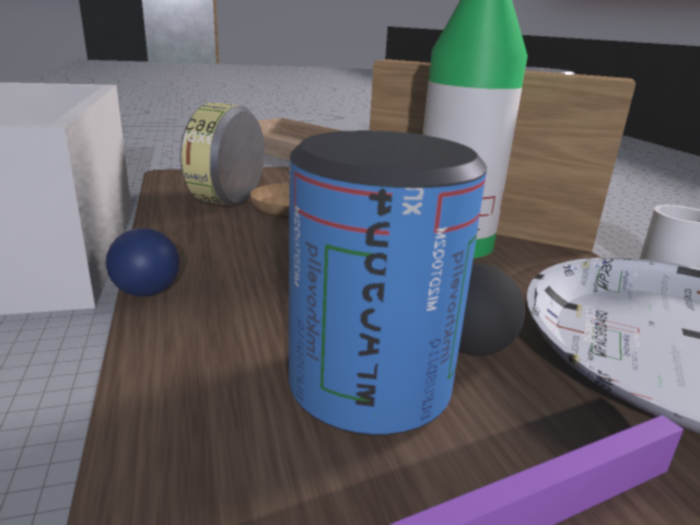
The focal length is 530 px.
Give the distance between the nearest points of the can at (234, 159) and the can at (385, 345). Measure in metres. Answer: 0.20
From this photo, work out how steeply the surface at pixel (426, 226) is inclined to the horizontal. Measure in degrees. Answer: 90
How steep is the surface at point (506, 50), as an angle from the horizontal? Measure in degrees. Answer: 65
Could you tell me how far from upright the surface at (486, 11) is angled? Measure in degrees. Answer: 25
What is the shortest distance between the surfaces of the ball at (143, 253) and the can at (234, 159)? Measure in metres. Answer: 0.11
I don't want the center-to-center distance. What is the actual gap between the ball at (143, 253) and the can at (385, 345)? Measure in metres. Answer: 0.09
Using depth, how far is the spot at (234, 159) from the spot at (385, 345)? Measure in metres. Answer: 0.29
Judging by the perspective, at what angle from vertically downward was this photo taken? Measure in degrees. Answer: 66
